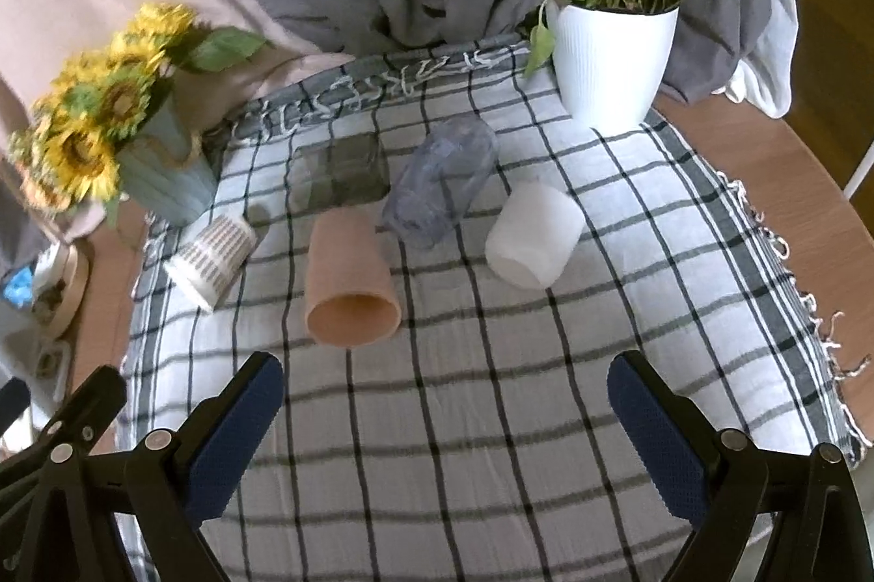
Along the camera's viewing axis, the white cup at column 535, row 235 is 292 mm out.
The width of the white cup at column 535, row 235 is 63 mm.
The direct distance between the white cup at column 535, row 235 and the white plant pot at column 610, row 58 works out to 198 mm.
